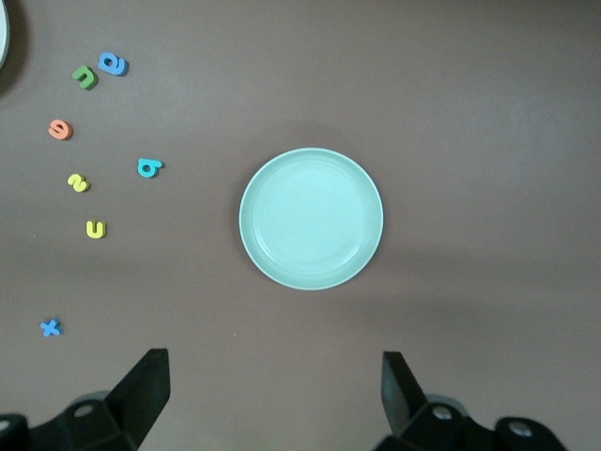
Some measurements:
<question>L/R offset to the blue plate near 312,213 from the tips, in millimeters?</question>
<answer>Maybe 27 mm to the right.</answer>
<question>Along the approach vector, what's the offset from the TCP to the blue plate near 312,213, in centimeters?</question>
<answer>Roughly 36.1 cm ahead of the tips.</answer>
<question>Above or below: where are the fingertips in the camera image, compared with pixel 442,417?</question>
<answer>The fingertips appear above pixel 442,417 in the camera image.</answer>
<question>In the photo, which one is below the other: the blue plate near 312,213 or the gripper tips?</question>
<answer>The gripper tips appear below the blue plate near 312,213 in the photo.</answer>
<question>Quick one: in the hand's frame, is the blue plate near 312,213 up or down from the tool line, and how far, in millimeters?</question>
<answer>The gripper should go 37 mm up.</answer>
